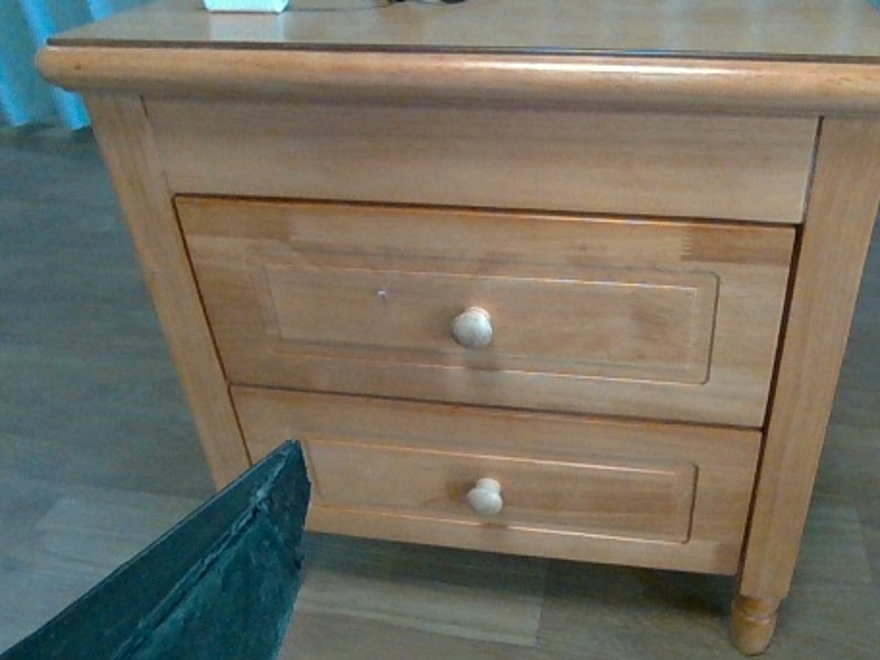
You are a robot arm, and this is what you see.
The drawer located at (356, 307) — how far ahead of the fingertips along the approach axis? Still 347mm.
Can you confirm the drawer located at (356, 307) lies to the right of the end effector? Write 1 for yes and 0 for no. 0
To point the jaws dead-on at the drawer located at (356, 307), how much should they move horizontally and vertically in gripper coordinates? Move 133mm to the left and 191mm down.
